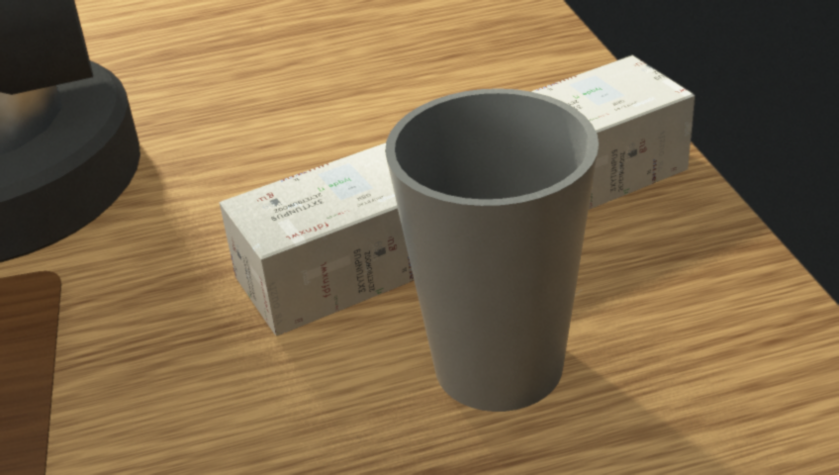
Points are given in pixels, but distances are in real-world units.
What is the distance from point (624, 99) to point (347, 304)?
0.144 m

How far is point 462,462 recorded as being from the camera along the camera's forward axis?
372 mm

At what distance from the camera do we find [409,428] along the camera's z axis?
15.19 inches

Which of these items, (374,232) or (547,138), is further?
(374,232)

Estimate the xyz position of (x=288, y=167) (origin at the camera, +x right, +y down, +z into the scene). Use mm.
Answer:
(-60, -32, 517)

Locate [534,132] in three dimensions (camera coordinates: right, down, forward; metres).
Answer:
(0.038, -0.035, 0.375)

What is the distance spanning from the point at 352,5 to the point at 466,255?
1.109ft

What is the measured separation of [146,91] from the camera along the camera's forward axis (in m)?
0.582

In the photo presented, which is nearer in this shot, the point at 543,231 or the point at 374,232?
the point at 543,231

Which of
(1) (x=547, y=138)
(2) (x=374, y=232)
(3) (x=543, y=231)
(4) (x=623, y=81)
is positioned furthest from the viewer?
(4) (x=623, y=81)

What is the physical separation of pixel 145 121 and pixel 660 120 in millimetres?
250

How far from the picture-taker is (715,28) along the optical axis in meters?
2.054

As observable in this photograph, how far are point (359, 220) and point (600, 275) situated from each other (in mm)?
98

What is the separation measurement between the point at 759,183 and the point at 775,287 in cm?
129.7

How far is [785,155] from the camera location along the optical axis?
1.722 meters

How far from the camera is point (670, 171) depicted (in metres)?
0.489

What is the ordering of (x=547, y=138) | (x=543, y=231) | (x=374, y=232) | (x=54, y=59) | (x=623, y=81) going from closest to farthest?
1. (x=543, y=231)
2. (x=547, y=138)
3. (x=374, y=232)
4. (x=54, y=59)
5. (x=623, y=81)

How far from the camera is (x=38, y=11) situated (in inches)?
17.06

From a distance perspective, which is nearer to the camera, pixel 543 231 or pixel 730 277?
pixel 543 231

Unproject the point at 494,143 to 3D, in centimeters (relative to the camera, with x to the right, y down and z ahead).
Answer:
(2.5, -3.1, 38.3)

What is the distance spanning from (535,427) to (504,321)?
4.7 cm

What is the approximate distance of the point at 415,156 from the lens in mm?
370

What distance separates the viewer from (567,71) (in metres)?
0.569
